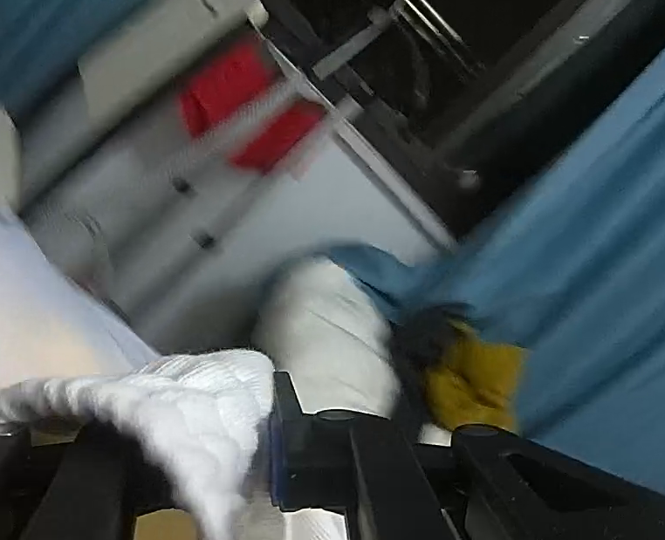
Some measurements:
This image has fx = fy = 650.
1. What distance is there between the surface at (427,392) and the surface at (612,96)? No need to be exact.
About 108 centimetres.
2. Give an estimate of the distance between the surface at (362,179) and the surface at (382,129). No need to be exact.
My estimate is 16 centimetres.
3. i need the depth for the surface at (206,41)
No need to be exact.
It's roughly 105 centimetres from the lens.
